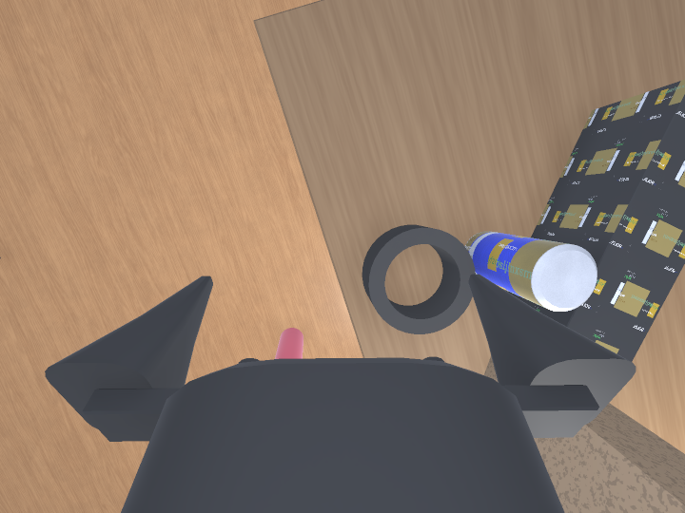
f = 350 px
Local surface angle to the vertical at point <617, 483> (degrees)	0
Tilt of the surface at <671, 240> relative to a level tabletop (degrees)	0
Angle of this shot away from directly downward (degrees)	10
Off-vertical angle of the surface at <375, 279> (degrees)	90
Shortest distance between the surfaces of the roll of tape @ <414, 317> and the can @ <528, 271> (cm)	0.7
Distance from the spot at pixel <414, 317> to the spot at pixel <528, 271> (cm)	12.0
